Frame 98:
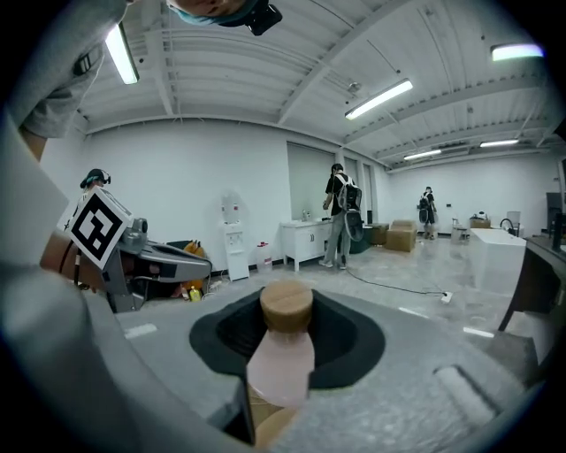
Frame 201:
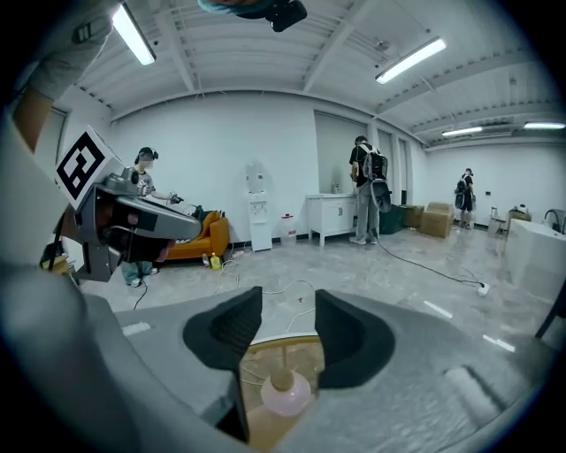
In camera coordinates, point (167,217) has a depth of 0.12 m.
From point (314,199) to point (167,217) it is 2.16 m.
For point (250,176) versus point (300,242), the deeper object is point (300,242).
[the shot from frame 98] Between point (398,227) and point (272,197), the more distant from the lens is point (398,227).
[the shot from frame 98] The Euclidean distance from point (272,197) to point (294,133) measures 1.60 m.
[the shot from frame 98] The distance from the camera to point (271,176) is 2.47 m.
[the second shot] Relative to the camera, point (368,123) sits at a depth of 2.62 m.
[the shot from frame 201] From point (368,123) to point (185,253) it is 4.57 m.
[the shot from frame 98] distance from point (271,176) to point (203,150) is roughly 1.33 m
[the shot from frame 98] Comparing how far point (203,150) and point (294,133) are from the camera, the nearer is point (203,150).
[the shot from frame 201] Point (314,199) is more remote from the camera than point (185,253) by 0.79 m.
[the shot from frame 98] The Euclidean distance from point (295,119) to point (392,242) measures 3.67 m.
